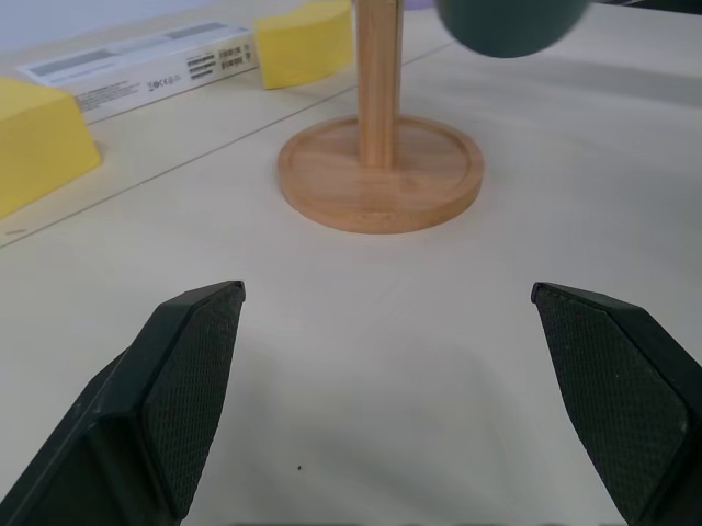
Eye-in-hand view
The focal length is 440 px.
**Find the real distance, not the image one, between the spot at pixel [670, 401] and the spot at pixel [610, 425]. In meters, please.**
0.015 m.

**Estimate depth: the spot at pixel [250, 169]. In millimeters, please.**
285 mm.

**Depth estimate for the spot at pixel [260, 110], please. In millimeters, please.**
354 mm.

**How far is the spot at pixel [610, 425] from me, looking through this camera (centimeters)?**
7.3 cm.

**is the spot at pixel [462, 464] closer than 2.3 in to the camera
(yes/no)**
No.

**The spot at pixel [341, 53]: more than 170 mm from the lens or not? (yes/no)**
Yes.

